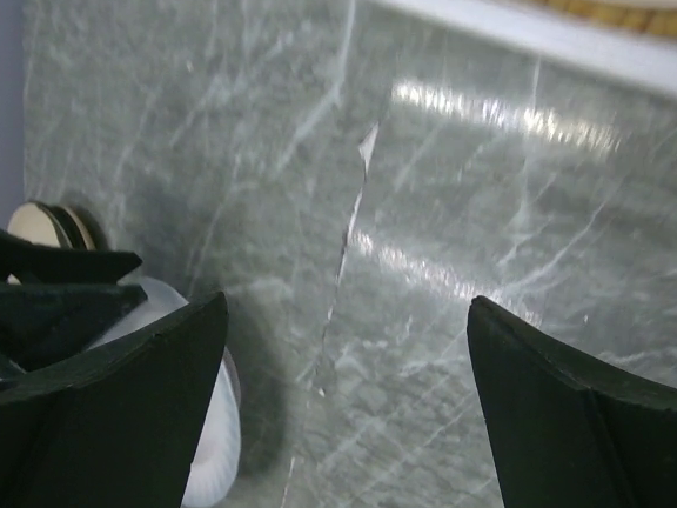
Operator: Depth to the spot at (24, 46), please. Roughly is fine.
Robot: About 53 centimeters.
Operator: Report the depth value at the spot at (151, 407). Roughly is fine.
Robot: About 10 centimeters.
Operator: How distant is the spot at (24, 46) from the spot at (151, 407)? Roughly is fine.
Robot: About 60 centimeters.
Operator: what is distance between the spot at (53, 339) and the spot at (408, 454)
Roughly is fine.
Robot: About 23 centimeters.
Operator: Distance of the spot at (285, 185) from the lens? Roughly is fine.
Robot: About 30 centimeters.
